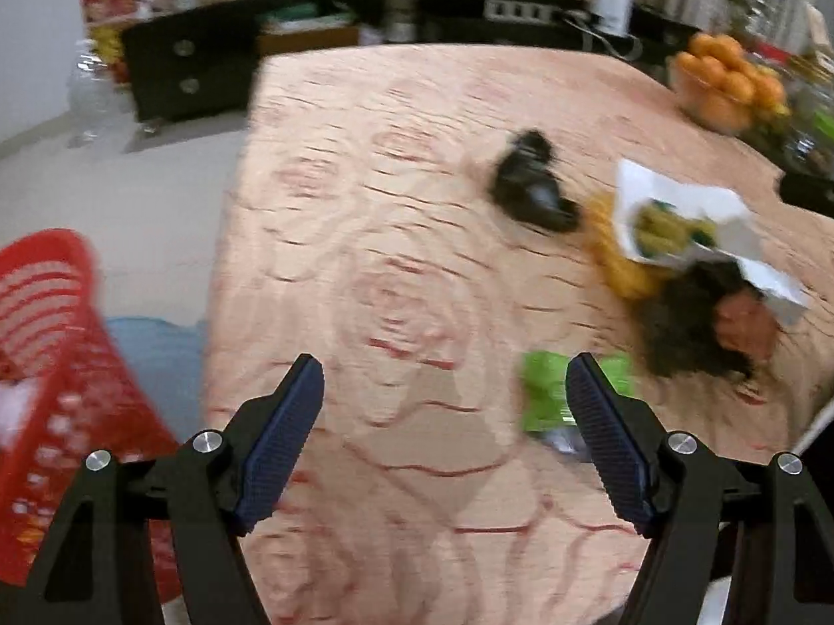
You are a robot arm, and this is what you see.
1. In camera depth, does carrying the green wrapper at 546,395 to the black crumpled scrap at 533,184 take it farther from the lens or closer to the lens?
farther
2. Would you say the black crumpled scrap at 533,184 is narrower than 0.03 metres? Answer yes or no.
no
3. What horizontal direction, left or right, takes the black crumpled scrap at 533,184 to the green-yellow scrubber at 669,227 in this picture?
right
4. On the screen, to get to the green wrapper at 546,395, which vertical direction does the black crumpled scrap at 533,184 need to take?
down
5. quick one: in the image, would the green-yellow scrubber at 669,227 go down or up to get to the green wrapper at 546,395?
down
